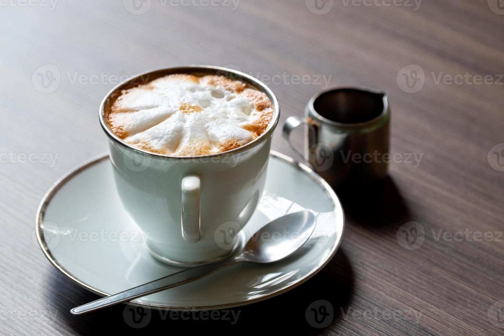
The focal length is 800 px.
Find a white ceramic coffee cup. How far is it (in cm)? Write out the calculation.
Location: (190, 184)
Edges: (186, 265), (196, 65)
Size in pixels = √((196 − 186)² + (265 − 65)²) = 200 px
True size ≈ 9.5 cm
Distance = focal length × true size / size in pixels = 800 × 9.5 / 200 = 38.0 cm
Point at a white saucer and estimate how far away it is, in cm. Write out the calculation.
Location: (138, 267)
Edges: (37, 237), (340, 240)
Size in pixels = √((340 − 37)² + (240 − 237)²) = 303 px
True size ≈ 15.3 cm
Distance = focal length × true size / size in pixels = 800 × 15.3 / 303 = 40.4 cm
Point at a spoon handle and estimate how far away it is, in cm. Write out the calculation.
Location: (153, 286)
Edges: (71, 312), (238, 261)
Size in pixels = √((238 − 71)² + (312 − 261)²) = 175 px
True size ≈ 8.1 cm
Distance = focal length × true size / size in pixels = 800 × 8.1 / 175 = 37.0 cm
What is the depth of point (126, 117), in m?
0.385
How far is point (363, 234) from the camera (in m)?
0.432
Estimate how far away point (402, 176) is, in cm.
48.0
